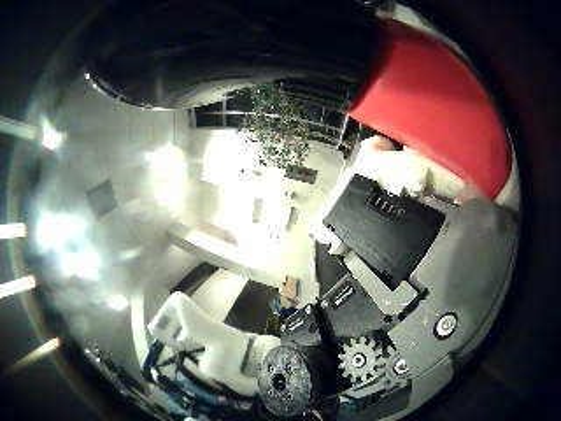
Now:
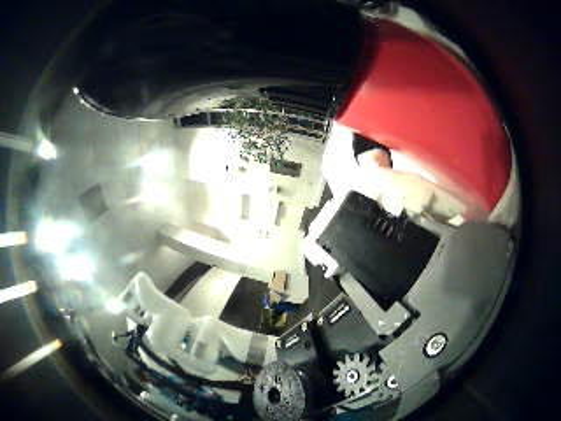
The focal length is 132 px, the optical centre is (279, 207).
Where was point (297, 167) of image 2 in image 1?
[312, 174]
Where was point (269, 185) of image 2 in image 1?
[282, 189]
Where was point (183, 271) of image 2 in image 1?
[189, 271]
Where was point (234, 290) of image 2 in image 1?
[241, 292]
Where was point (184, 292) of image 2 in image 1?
[190, 291]
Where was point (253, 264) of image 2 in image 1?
[262, 267]
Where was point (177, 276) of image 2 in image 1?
[184, 276]
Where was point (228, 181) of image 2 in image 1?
[242, 184]
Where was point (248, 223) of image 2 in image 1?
[259, 227]
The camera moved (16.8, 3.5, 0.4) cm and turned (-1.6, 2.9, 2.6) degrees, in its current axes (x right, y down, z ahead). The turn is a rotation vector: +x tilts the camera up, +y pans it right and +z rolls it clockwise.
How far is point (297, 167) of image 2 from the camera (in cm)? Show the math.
Same point in image 1: (312, 174)
Lens distortion: small
With the camera's turn undone = (312, 174) rotated by (1.6, -2.9, -2.6) degrees = (304, 169)
Shift in x = 304 − 297 = 7 px, too small to triangulate
Estimated depth ≈ 299.4 cm
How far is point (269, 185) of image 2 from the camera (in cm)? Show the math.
Same point in image 1: (282, 189)
Lens distortion: small
With the camera's turn undone = (282, 189) rotated by (1.6, -2.9, -2.6) degrees = (274, 185)
Shift in x = 274 − 269 = 5 px, too small to triangulate
Estimated depth ≈ 326.9 cm
